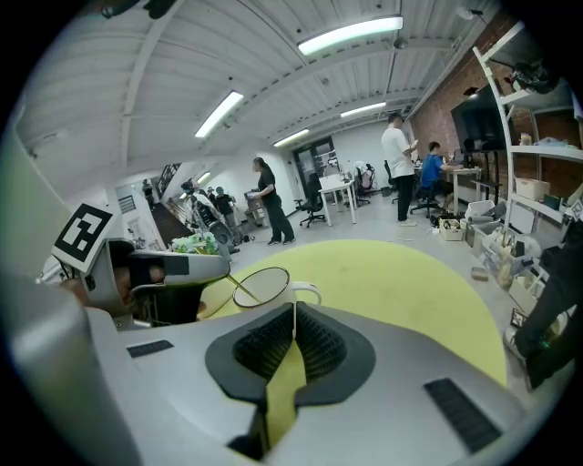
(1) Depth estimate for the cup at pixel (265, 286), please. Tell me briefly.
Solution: Along the camera's viewing axis, the cup at pixel (265, 286) is 0.196 metres out.
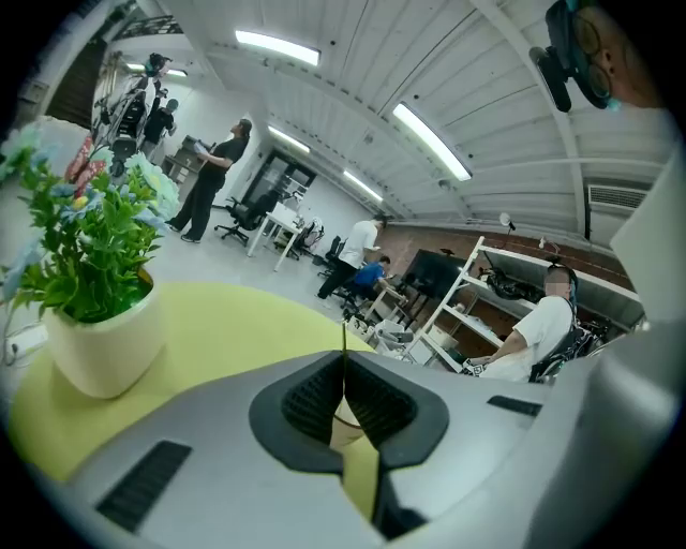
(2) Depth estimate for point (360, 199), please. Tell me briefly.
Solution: Along the camera's viewing axis, point (360, 199) is 5.648 metres out.
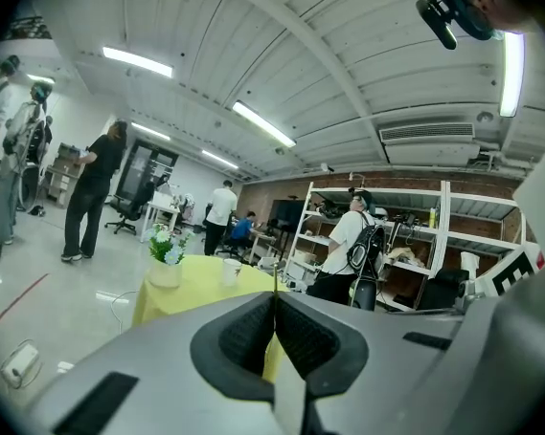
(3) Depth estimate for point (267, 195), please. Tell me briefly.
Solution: Along the camera's viewing axis, point (267, 195) is 5.326 metres out.
